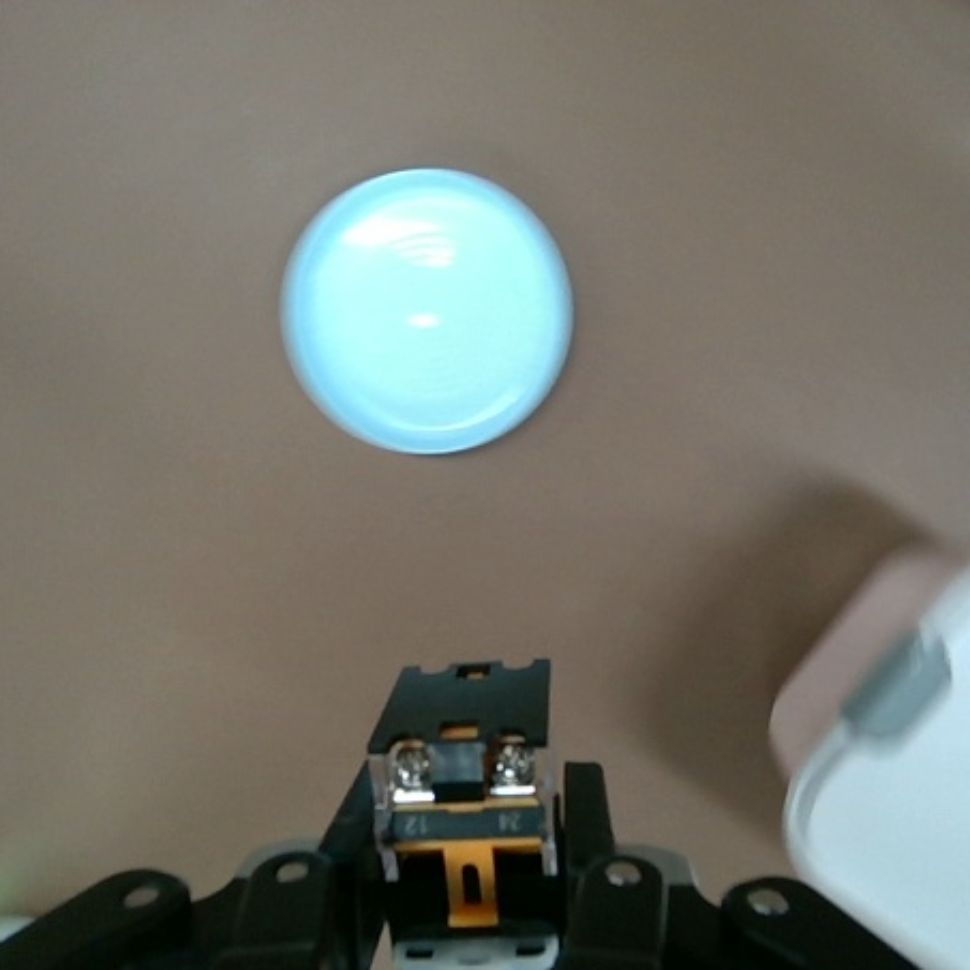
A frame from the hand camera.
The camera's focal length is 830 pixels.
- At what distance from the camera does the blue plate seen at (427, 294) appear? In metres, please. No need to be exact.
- Roughly 0.56 metres from the viewpoint.
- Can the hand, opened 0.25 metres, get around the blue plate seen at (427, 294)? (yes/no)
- Yes.
